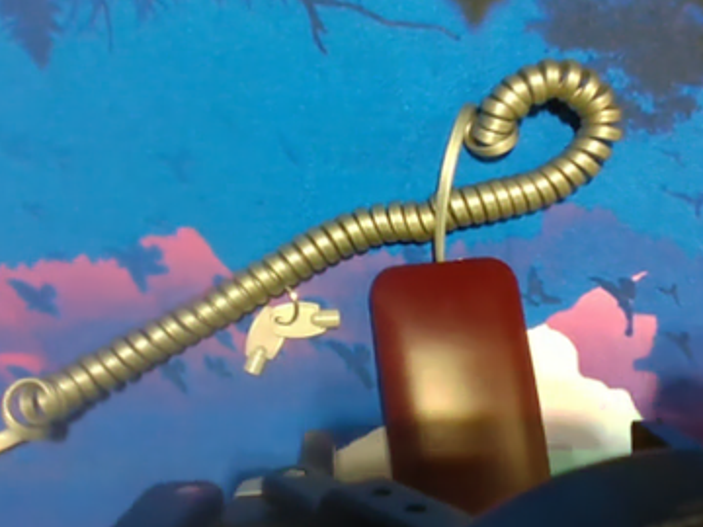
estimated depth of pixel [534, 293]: 30.5 centimetres
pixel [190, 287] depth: 29.5 centimetres
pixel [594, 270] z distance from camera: 30.7 centimetres
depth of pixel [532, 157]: 30.3 centimetres
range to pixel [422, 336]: 27.7 centimetres
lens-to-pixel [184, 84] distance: 29.3 centimetres
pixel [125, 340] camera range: 28.0 centimetres
